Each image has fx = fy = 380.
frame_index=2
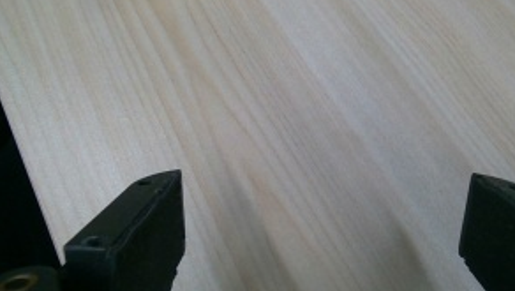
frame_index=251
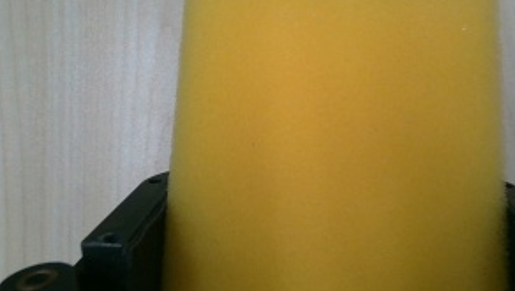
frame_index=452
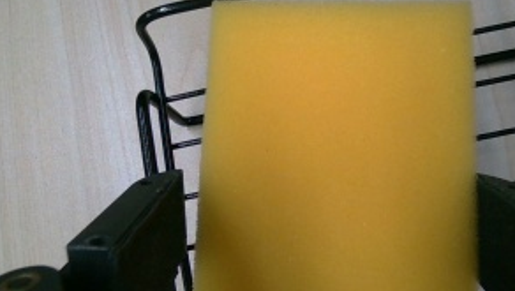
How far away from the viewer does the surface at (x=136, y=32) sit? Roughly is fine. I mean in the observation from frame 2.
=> around 16 cm
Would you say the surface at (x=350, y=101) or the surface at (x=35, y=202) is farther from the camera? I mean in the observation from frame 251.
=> the surface at (x=35, y=202)
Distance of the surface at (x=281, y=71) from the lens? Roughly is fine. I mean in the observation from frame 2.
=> around 14 cm
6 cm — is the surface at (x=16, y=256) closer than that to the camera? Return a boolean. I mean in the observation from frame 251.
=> false
